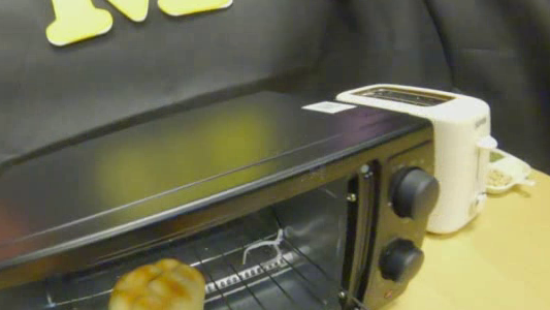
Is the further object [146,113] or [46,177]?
[146,113]

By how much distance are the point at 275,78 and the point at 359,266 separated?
45.0cm

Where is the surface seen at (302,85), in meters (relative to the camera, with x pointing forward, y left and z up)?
(0.643, -0.063, 0.154)

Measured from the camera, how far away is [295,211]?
11.57 inches

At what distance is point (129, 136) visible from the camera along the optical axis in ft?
0.95

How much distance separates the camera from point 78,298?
0.779 feet

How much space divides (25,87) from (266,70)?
0.41 meters

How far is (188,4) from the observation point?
1.667 ft

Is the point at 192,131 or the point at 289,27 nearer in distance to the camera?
the point at 192,131

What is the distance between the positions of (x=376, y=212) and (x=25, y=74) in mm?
487

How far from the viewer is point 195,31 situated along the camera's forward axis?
51.5cm

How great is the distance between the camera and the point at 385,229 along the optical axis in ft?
0.72

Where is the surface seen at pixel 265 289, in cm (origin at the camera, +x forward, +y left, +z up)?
(28.2, 0.1, -13.8)

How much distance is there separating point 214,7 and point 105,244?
1.769ft

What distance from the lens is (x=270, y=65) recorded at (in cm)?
59.4

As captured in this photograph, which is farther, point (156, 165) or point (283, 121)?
point (283, 121)

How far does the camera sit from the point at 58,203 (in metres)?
0.15

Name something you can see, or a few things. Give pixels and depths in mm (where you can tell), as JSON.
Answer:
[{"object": "white pop-up toaster", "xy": [445, 149]}, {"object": "wire rack", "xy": [283, 288]}, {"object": "black toaster oven", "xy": [190, 169], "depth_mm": 177}, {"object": "small dish", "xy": [508, 175]}, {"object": "round golden bun", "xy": [157, 300], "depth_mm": 183}]
